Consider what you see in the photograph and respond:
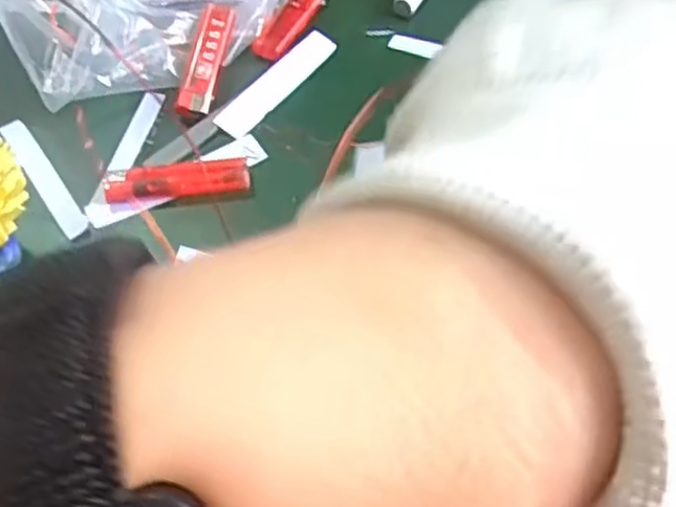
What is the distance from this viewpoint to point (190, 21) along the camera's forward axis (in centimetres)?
49.8

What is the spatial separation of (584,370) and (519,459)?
0.01 m

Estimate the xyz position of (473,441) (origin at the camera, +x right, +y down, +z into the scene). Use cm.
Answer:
(1.4, 1.9, 7.9)

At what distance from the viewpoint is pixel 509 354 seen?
3.21 inches

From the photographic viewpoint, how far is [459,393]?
0.08 metres

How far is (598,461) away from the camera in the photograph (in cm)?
8.4

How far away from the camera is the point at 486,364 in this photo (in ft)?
0.27

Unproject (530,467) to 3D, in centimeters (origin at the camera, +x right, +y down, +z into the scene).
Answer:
(2.0, 2.2, 8.0)

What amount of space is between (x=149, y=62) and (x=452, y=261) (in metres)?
0.42

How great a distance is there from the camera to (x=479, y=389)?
0.262 feet

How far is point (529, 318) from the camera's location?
0.08 meters

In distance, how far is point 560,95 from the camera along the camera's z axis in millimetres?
114

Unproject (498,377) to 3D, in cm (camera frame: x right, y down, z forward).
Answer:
(1.6, 1.3, 8.0)

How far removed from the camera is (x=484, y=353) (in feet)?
0.27

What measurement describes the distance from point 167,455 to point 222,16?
456mm

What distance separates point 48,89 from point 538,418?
0.42m

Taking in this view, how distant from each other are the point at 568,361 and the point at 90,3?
42.1cm
